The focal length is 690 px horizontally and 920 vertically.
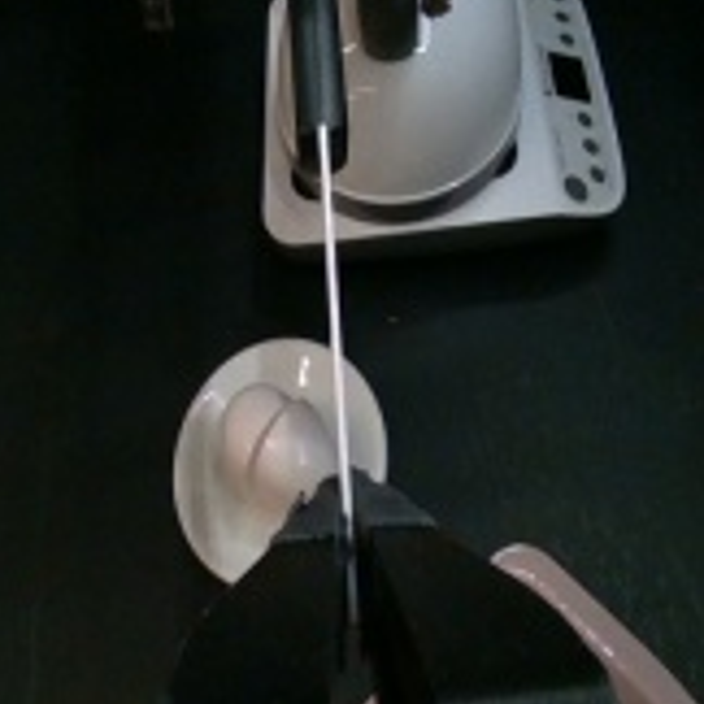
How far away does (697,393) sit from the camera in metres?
0.341

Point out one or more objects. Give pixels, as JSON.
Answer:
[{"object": "thin blade", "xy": [336, 280]}]

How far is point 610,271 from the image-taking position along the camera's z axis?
0.378 metres

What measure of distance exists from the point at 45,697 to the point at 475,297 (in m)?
0.262

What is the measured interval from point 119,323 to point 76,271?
0.157 feet

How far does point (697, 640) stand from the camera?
11.26 inches

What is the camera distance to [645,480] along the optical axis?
0.321 metres

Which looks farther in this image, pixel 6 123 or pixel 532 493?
pixel 6 123

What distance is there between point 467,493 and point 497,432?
0.098 feet

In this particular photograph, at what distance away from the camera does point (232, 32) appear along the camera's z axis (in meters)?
0.504

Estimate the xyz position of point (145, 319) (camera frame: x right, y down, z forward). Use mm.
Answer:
(-118, -14, 387)

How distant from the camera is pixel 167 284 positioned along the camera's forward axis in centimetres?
39.7

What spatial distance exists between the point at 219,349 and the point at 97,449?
0.248 feet

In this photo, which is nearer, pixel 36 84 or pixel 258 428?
pixel 258 428

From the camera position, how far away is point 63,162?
456mm

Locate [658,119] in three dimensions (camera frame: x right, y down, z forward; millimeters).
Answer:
(183, -104, 429)

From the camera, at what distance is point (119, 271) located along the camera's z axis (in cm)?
40.5
